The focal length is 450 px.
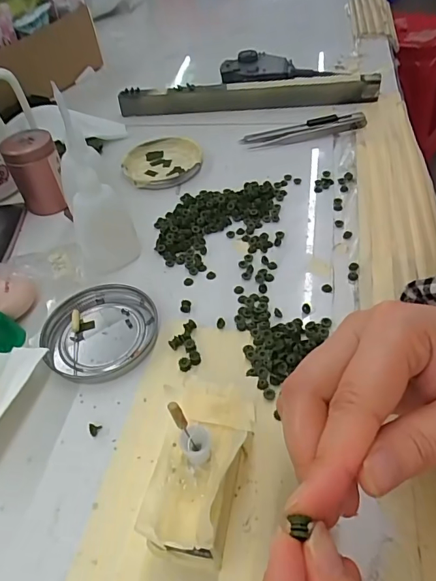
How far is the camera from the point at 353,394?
6.27 inches

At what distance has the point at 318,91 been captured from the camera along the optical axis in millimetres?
502

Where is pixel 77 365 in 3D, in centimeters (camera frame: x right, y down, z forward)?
(-9.3, 5.0, 29.9)

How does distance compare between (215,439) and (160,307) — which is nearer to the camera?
(215,439)

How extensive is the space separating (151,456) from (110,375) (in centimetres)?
6.4

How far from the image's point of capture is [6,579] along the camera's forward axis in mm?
219

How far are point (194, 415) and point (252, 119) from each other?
1.247ft

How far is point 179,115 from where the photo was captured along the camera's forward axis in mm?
527

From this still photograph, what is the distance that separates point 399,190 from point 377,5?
503mm

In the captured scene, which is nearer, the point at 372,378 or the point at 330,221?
the point at 372,378

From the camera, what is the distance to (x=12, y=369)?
28.1 centimetres

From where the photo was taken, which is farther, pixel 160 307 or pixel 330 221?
pixel 330 221

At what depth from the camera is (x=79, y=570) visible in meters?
0.219

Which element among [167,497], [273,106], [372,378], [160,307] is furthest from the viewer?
[273,106]

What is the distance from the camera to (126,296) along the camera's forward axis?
33.7 centimetres

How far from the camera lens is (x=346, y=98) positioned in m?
0.509

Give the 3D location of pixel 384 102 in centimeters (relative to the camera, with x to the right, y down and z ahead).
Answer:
(18.3, -20.7, 49.8)

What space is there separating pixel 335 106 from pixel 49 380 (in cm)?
41.9

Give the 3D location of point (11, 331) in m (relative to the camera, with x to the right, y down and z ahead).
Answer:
(-0.143, 0.028, 0.312)

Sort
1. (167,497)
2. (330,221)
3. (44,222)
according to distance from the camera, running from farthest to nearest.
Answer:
(44,222) > (330,221) > (167,497)

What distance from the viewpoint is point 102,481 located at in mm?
247

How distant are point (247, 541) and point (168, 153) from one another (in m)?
0.374

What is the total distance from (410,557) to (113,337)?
21.3 centimetres
